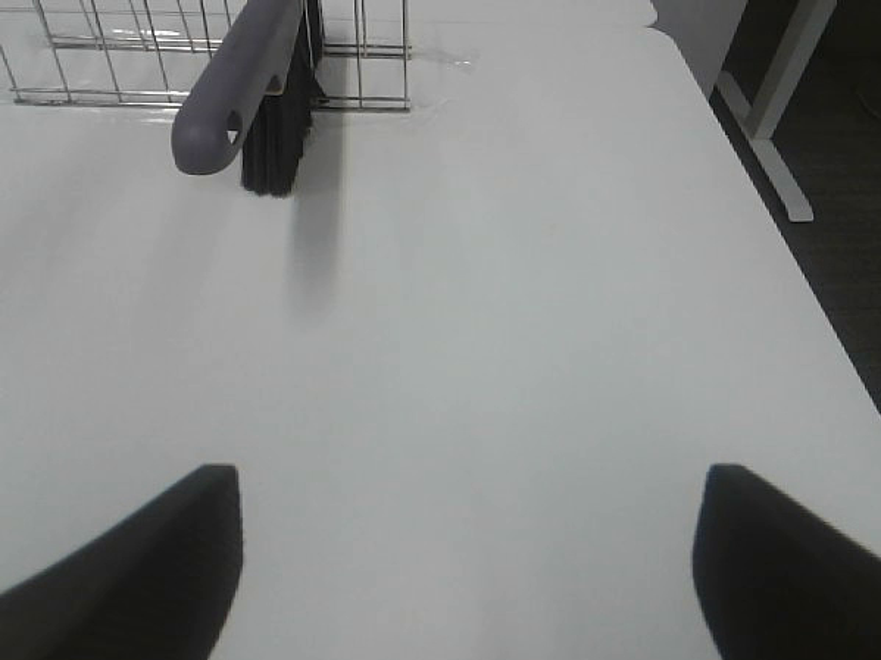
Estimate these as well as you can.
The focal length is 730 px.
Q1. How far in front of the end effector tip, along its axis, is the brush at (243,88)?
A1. Roughly 29.0 cm.

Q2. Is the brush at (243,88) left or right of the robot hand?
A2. Left.

